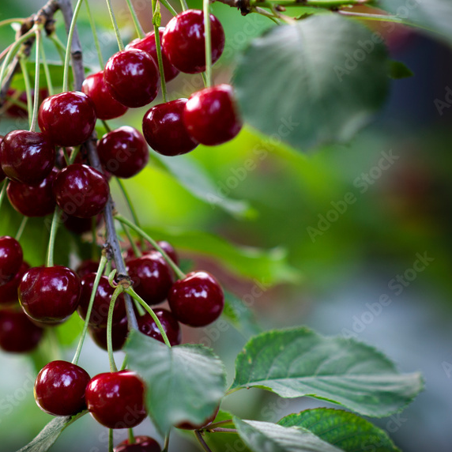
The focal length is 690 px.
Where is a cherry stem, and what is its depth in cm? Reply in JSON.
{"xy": [89, 308], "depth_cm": 21.9}
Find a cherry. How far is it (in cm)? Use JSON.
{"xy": [191, 41], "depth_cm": 20.7}
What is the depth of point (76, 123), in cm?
22.4
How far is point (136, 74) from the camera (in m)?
0.216
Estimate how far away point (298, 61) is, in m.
0.185
